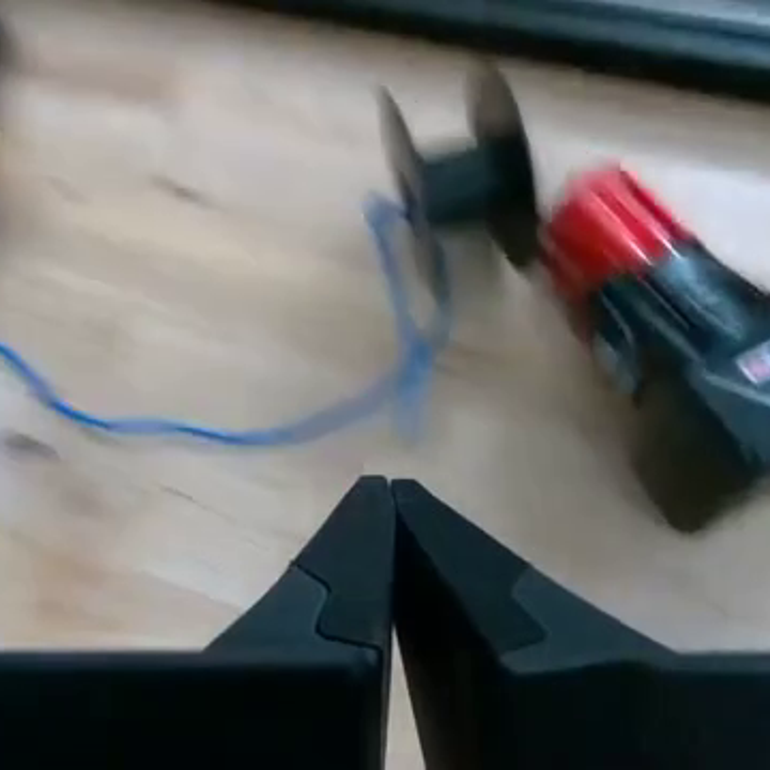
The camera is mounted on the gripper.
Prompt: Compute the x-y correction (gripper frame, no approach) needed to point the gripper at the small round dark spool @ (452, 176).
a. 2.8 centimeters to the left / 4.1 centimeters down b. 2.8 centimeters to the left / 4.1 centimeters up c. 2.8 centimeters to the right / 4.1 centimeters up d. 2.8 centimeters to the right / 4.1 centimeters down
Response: c

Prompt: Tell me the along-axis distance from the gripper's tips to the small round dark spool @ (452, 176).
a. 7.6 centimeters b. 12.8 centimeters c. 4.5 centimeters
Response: b

